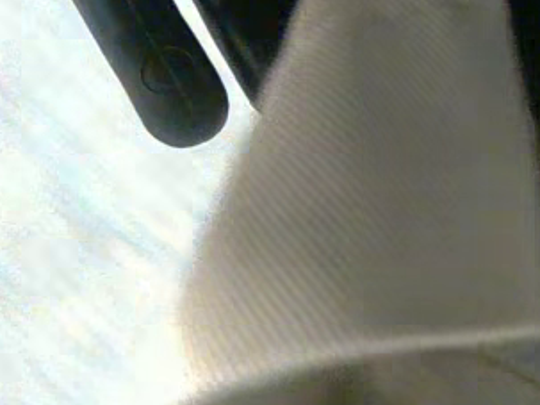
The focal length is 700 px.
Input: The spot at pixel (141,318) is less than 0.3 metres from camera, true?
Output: no
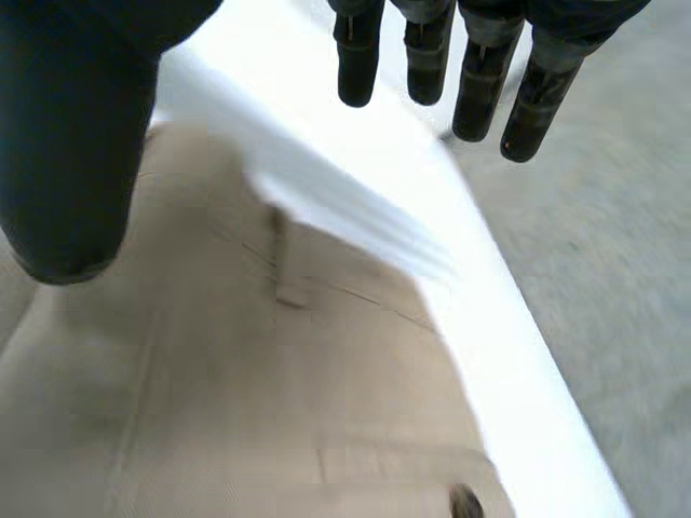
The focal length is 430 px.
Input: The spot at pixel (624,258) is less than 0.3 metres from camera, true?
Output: no
